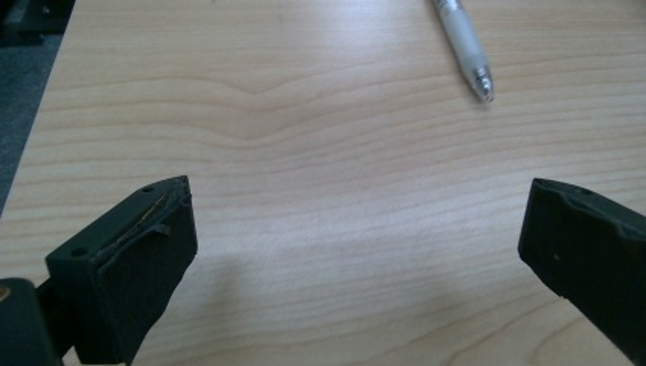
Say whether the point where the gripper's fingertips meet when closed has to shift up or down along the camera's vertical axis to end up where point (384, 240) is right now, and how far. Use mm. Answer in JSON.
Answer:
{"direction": "down", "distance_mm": 19}

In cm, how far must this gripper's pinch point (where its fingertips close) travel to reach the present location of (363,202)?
1.6

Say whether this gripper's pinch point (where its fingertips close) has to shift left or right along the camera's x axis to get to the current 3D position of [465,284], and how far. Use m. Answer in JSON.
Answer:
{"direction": "right", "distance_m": 0.039}

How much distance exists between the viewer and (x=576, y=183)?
13.3 centimetres

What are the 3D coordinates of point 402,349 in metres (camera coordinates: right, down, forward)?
(0.025, 0.053, 0.104)

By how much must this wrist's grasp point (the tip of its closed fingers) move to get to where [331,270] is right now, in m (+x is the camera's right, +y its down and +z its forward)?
(-0.007, 0.028, 0.003)

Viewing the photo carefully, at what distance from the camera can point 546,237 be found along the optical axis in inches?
2.86

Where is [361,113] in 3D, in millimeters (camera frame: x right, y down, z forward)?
(17, -30, 145)

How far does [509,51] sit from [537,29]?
26 millimetres

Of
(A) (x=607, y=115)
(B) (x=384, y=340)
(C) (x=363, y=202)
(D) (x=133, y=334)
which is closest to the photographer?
(D) (x=133, y=334)

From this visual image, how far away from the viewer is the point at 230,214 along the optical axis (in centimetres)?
12.2

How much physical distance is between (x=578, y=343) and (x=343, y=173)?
9.7cm

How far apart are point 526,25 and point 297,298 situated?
183mm

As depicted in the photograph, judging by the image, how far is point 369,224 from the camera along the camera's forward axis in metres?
0.12

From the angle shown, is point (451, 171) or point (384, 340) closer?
point (384, 340)

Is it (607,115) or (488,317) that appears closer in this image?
(488,317)

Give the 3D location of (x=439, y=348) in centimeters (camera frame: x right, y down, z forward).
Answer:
(3.7, 5.2, 10.4)

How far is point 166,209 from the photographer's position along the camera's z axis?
0.07m

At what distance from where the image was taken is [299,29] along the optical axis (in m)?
0.17

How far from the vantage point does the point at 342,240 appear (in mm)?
119

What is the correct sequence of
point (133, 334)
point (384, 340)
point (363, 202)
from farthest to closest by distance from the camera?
point (363, 202) > point (384, 340) > point (133, 334)

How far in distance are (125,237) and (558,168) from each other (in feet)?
0.51

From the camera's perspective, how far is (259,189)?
0.13 m

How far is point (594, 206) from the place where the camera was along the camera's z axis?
63 millimetres

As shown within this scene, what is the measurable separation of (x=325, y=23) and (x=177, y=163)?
0.338ft

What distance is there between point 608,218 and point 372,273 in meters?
0.07
